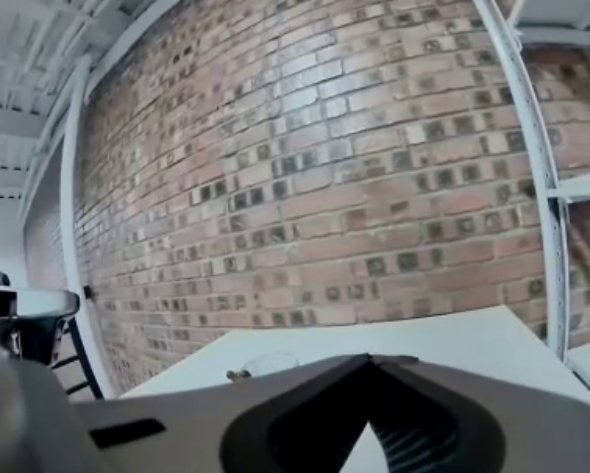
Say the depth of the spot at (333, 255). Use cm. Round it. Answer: 60
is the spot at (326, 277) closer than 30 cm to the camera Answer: No.
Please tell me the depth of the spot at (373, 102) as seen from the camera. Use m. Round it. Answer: 0.53
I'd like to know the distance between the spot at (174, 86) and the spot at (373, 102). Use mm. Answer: 869
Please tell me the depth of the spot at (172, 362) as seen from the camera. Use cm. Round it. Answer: 101
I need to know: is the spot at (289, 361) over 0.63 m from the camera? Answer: No.
